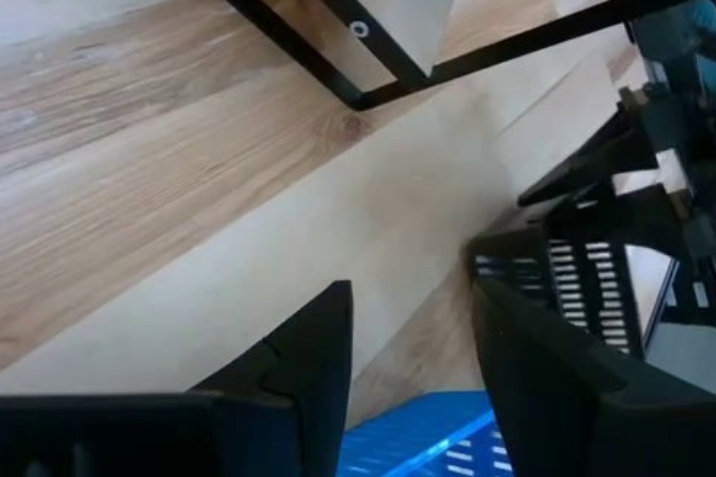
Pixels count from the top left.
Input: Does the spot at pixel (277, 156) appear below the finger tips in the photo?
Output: no
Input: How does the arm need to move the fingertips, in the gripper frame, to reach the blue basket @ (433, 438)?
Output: 1.3 cm to the right; 7.6 cm down; 3.5 cm forward
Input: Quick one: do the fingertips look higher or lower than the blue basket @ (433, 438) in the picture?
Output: higher
